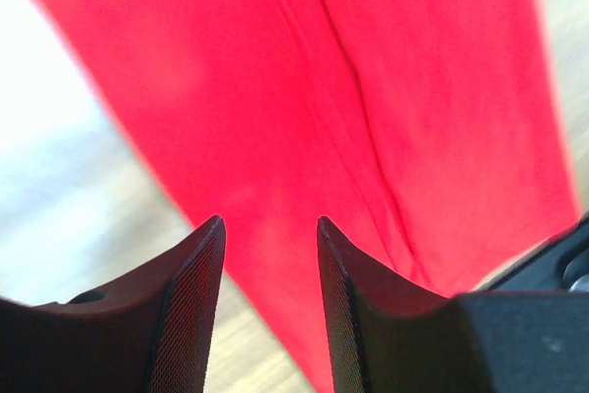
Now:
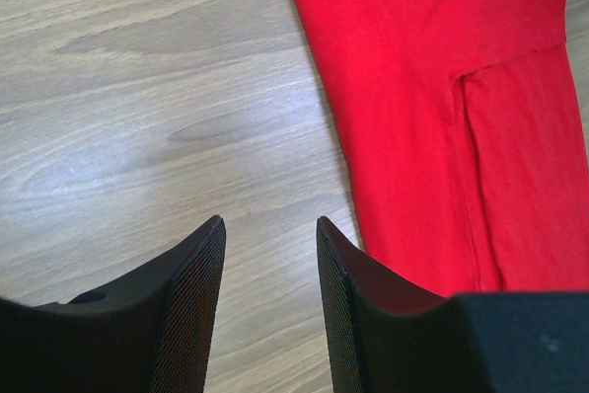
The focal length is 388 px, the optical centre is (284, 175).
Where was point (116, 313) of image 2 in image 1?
on the gripper
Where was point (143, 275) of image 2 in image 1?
on the gripper
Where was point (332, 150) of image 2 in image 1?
out of view
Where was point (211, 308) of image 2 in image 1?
on the gripper
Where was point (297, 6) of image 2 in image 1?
out of view
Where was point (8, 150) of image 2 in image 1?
out of view
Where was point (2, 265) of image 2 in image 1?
out of view
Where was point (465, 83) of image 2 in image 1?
out of view
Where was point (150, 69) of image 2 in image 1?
out of view
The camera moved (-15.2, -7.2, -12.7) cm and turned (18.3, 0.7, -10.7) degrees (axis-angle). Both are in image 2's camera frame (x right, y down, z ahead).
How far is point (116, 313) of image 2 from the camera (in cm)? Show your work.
Match in image 1: it moves with the camera, so can't triangulate
Estimated depth ~ 5.5 cm
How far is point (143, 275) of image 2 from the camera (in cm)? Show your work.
Match in image 1: it moves with the camera, so can't triangulate
Estimated depth ~ 8.9 cm
